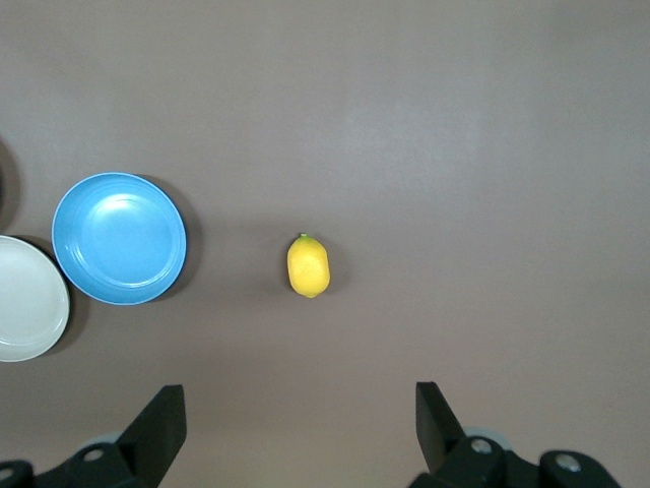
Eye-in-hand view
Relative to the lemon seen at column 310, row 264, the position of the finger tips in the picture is lower.
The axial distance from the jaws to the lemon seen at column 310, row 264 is 38.1 cm.
